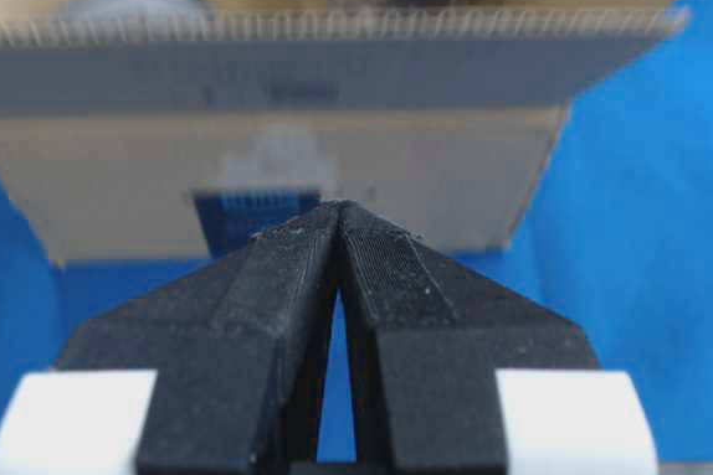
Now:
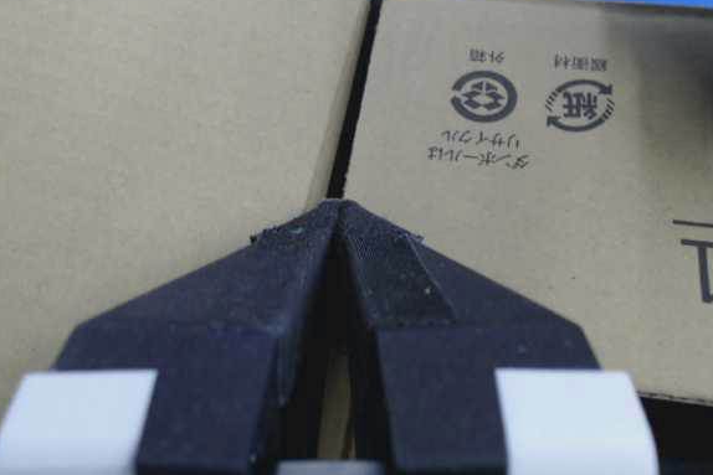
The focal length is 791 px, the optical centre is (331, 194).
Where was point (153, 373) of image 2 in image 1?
on the gripper
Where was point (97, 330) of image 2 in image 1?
on the gripper
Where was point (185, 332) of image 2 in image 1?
on the gripper
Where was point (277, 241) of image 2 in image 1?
on the gripper
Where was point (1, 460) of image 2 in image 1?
on the gripper
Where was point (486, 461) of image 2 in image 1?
on the gripper
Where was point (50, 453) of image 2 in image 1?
moved
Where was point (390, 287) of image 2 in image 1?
on the gripper
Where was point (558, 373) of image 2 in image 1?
on the gripper
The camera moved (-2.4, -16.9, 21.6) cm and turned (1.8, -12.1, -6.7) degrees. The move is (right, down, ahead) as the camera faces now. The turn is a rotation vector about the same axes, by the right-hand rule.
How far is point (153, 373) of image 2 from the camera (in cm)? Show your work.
In image 1: it moves with the camera, so can't triangulate
Depth by eye ≈ 7.0 cm
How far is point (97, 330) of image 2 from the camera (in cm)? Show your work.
In image 1: it moves with the camera, so can't triangulate
Depth by eye ≈ 7.6 cm
